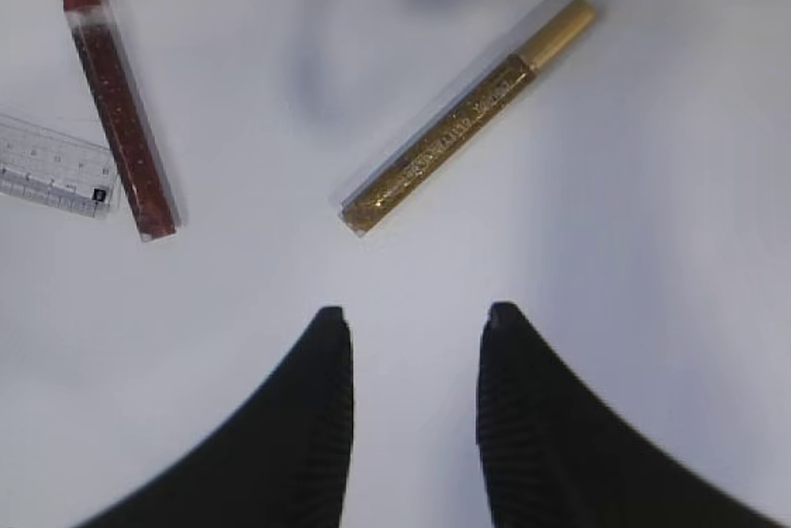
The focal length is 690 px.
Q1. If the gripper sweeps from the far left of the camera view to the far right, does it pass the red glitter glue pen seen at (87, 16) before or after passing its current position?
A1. Before

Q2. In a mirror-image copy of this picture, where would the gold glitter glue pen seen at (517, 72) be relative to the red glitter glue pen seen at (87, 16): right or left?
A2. Left

